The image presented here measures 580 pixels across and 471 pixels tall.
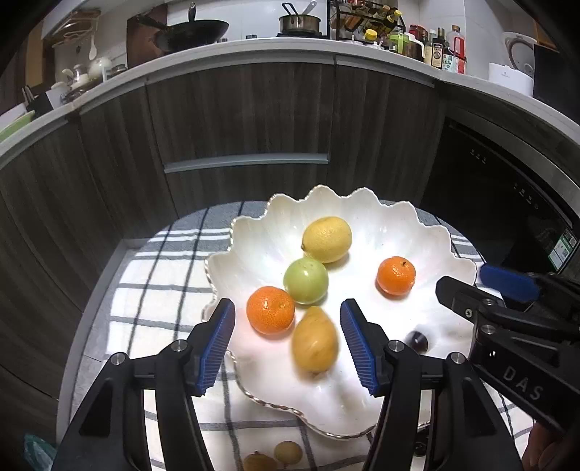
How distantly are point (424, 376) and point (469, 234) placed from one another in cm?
68.3

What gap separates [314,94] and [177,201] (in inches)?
24.72

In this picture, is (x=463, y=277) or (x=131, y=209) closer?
(x=463, y=277)

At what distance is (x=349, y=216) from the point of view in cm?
29.4

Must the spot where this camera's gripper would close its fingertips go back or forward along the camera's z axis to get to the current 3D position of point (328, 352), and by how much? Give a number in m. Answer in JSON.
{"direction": "forward", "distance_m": 0.019}

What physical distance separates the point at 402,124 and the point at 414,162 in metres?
0.16

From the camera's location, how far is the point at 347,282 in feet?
0.84

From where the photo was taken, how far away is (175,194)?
30.14 inches

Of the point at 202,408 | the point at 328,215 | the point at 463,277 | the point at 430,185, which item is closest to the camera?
the point at 202,408

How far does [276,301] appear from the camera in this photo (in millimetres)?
191

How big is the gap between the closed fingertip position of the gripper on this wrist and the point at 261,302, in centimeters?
6.4

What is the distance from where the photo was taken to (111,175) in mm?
661

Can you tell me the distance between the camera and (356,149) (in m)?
0.67

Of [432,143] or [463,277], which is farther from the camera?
[432,143]

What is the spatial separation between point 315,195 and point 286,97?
1.516ft

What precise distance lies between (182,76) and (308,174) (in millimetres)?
540

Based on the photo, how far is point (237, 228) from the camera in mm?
238

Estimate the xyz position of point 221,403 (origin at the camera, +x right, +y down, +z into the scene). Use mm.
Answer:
(-61, 143, 160)

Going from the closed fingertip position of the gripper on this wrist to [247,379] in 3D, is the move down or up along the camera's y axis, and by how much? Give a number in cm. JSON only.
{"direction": "down", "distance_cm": 5.5}

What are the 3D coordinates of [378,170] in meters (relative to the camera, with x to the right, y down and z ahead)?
(0.331, -0.276, 0.727)

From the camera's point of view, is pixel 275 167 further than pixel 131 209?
No

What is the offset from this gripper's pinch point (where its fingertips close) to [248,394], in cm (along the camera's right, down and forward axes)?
(-2.4, 5.5, -1.7)

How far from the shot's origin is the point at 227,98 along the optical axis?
21.42 inches

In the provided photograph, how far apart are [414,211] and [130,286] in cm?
40.2

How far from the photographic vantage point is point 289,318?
0.19 m

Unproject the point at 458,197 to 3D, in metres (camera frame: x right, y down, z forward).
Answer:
(0.547, -0.159, 0.549)

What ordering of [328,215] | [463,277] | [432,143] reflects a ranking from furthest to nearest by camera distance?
[432,143]
[328,215]
[463,277]
